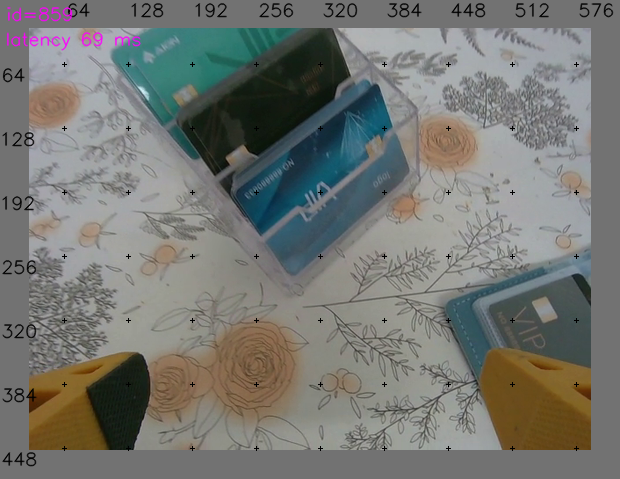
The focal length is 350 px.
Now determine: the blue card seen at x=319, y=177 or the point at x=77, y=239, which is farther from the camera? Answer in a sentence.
In this photo, of the blue card seen at x=319, y=177 and the point at x=77, y=239, the more distant one is the point at x=77, y=239.
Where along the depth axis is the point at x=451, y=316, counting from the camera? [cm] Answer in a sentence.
The camera sees the point at x=451, y=316 at a depth of 17.3 centimeters.
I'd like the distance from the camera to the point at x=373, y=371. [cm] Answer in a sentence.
From the viewpoint of this photo, the point at x=373, y=371 is 16.8 centimeters away.
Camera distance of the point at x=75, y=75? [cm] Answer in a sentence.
The point at x=75, y=75 has a depth from the camera of 24.1 centimeters.
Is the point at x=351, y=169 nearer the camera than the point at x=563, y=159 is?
yes
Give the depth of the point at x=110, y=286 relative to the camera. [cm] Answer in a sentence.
The estimated depth of the point at x=110, y=286 from the camera is 18.5 centimeters.
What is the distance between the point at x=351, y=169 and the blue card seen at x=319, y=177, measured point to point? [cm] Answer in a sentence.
Measured point to point, the point at x=351, y=169 and the blue card seen at x=319, y=177 are 2.0 centimeters apart.
